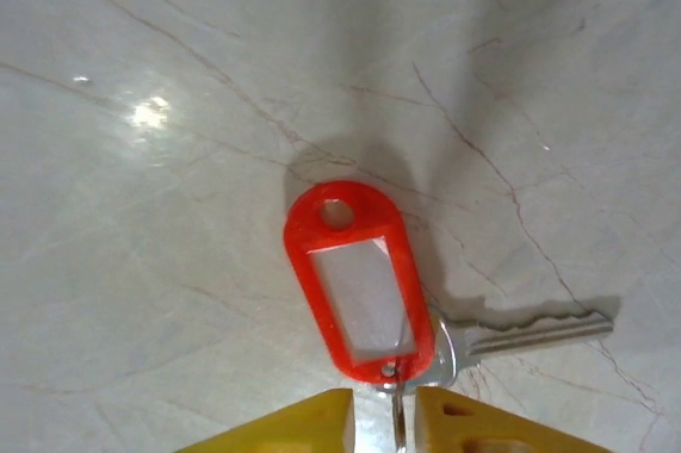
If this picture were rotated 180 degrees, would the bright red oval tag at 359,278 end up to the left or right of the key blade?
Right.
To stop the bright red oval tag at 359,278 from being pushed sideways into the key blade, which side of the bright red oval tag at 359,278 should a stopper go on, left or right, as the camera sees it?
Right.
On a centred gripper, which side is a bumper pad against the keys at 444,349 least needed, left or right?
Left.
